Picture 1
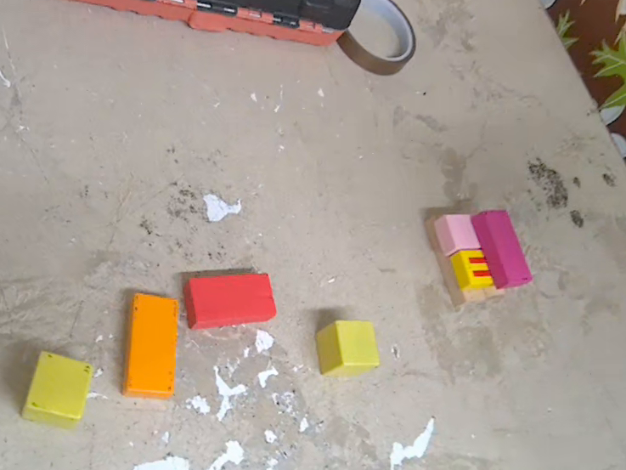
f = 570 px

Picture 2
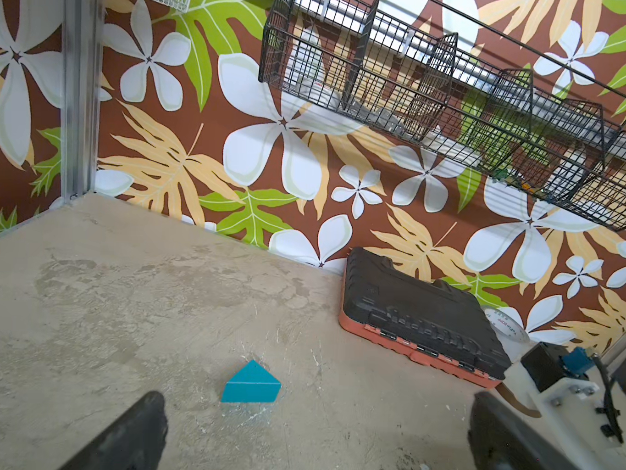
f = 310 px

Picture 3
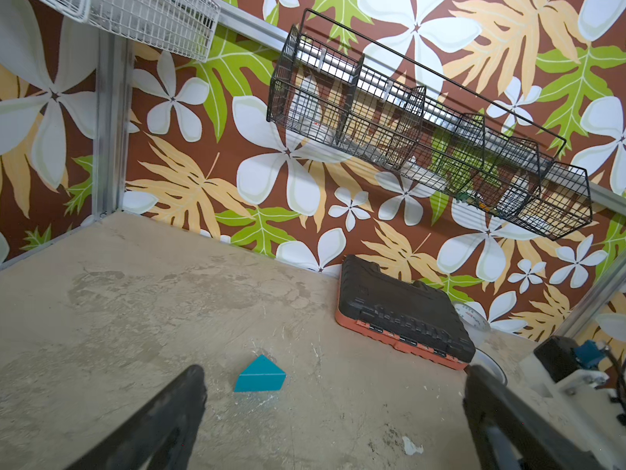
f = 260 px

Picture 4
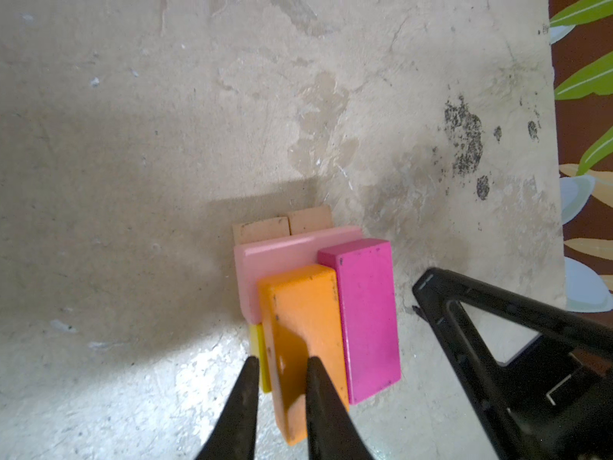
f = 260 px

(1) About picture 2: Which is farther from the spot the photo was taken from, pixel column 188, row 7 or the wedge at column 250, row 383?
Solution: pixel column 188, row 7
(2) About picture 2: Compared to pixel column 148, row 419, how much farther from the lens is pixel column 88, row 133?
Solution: 17.7 in
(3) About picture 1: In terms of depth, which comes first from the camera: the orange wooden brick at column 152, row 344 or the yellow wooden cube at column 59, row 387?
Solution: the yellow wooden cube
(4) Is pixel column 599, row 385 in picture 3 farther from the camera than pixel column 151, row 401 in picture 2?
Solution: yes
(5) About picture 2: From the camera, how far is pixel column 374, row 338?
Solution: 18.3 in
